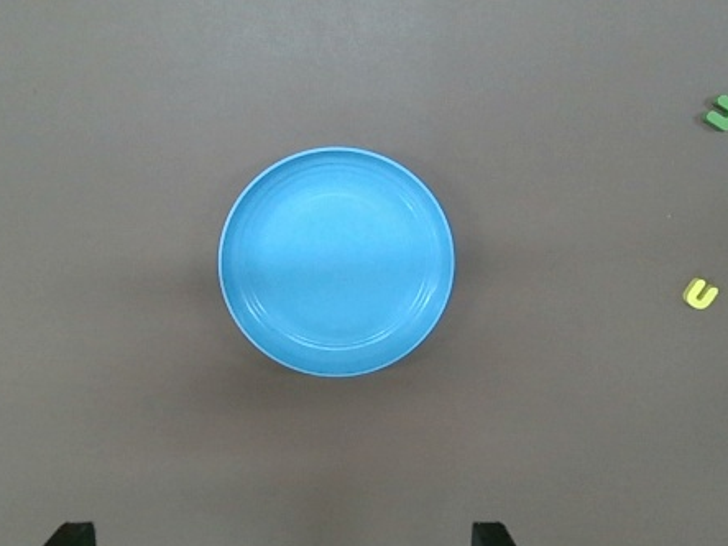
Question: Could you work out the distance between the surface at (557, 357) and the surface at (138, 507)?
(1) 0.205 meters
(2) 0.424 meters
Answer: (2)

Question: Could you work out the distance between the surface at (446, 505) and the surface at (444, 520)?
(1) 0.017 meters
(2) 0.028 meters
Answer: (1)

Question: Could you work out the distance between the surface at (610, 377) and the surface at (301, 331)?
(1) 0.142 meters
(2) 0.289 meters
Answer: (2)

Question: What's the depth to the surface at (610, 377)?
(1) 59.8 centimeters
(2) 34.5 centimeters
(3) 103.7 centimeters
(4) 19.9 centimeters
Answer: (1)

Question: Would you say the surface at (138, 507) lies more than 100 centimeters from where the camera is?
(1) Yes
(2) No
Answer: (2)

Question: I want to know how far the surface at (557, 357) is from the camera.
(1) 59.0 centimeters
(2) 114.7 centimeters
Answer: (1)

